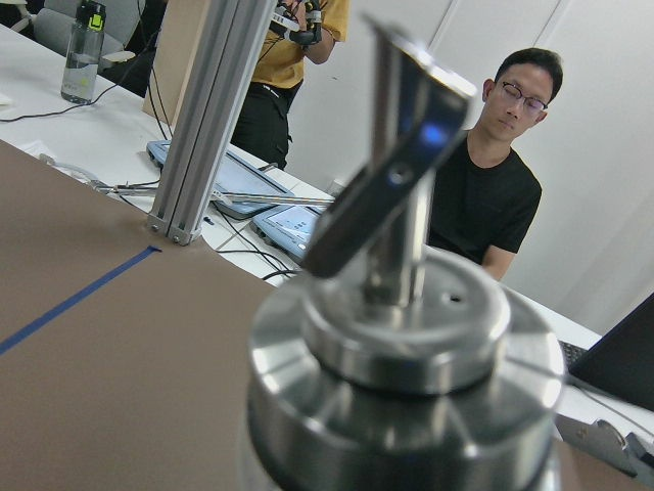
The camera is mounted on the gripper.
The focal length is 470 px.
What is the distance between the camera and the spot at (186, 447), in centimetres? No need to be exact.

Looks like 40 cm.

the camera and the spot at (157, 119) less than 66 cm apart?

No.

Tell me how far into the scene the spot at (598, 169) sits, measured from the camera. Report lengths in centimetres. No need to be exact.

About 226 cm from the camera.

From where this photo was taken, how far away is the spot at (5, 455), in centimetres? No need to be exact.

Looks like 34 cm.

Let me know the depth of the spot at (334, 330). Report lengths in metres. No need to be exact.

0.13 m or so.

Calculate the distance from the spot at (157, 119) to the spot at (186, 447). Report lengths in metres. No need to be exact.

Around 1.05 m, point to point.

